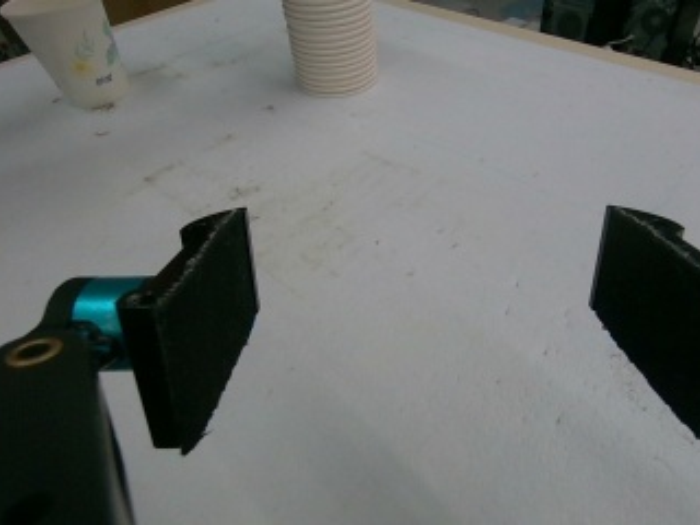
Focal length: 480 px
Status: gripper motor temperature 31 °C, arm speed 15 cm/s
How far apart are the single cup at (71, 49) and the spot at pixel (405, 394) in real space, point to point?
~15.3 in.
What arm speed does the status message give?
The arm speed is 15 cm/s.
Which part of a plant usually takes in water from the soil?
The roots
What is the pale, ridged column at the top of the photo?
It is a stack of paper cups nested together.
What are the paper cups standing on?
A white tabletop
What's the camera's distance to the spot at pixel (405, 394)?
~8.1 in.
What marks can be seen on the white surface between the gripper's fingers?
There are faint brownish smudges and small dark specks on it.
